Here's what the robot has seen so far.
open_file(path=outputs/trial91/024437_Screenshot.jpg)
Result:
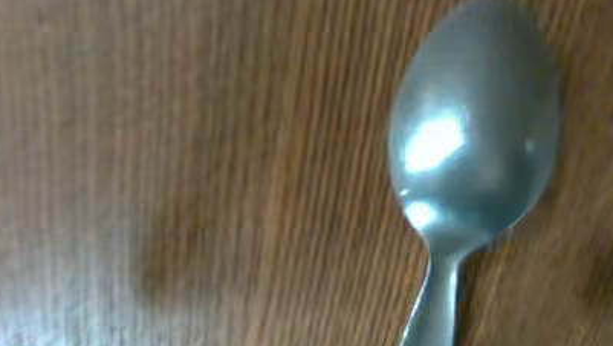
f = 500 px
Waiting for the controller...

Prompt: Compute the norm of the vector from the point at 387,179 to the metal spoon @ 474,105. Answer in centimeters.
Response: 2.2

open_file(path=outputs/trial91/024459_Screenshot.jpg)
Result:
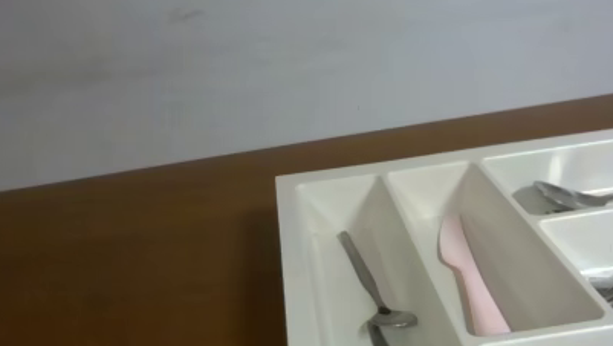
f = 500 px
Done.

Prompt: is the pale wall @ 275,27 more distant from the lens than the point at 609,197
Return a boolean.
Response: true

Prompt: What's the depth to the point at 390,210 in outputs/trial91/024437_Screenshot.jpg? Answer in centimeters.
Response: 10.2

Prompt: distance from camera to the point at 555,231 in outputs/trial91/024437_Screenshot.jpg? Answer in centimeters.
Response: 10.3

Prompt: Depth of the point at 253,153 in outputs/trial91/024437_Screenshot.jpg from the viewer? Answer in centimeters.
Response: 10.0

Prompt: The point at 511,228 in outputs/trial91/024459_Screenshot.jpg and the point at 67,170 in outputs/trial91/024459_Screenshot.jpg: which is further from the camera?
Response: point at 67,170 in outputs/trial91/024459_Screenshot.jpg

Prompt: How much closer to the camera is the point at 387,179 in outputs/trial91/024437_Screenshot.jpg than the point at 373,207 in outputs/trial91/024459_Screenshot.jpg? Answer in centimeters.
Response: 32.2

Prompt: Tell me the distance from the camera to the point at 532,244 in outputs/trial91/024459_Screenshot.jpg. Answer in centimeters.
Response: 33.2

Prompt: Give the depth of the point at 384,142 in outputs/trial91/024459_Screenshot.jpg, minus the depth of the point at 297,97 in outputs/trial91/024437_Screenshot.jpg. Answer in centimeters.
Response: 50.2

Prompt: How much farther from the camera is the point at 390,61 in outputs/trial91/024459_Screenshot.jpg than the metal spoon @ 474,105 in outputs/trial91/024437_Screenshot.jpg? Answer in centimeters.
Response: 52.0

